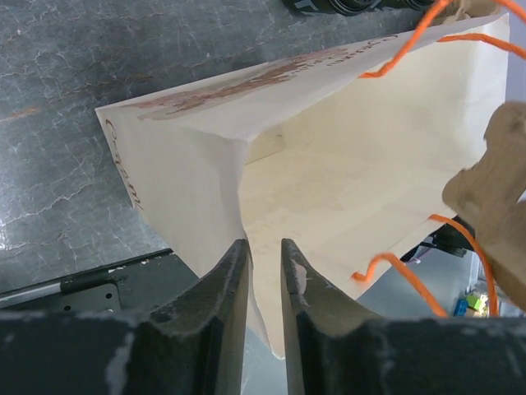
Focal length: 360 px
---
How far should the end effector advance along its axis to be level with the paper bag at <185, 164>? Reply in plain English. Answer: Along where the gripper points, the separation between its tips and the paper bag at <185, 164> is 4.1 centimetres.
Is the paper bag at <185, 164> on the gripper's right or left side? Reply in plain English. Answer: Relative to my fingers, the paper bag at <185, 164> is on my left.
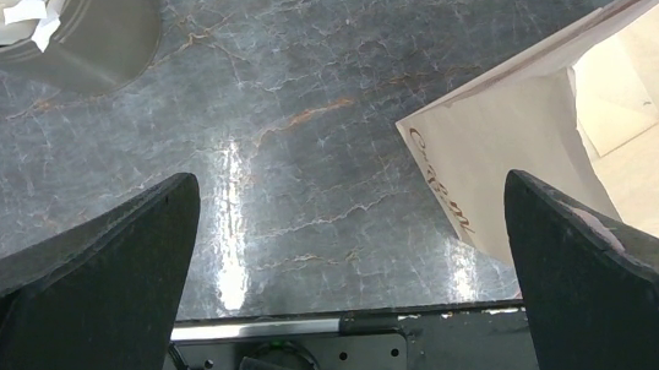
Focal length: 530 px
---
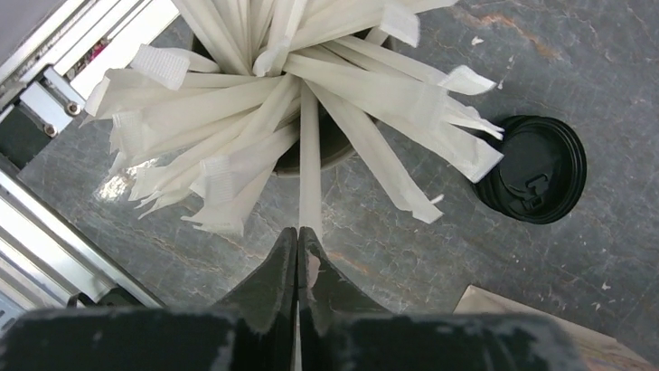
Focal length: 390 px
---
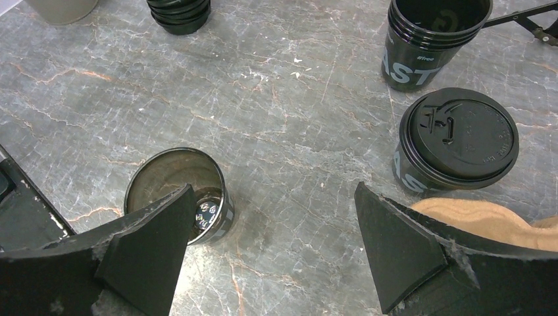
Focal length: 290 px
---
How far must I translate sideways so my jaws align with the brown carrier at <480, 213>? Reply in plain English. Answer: Relative to the jaws, the side-to-side position of the brown carrier at <480, 213> is 16.4 centimetres right.
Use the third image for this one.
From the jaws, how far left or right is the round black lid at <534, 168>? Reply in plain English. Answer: Taken left-right from the claw, the round black lid at <534, 168> is located 20.9 centimetres right.
